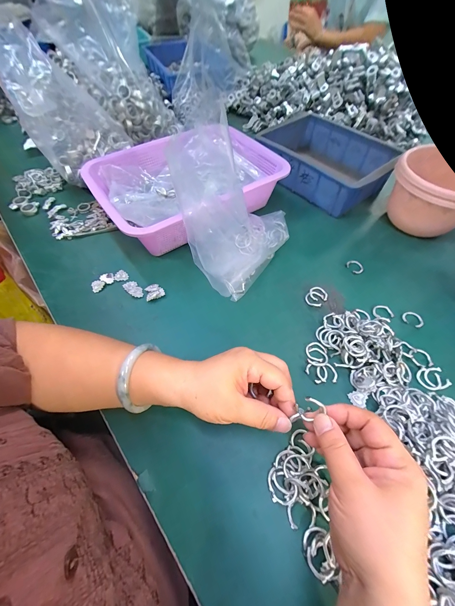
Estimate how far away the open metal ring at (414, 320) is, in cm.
33.6
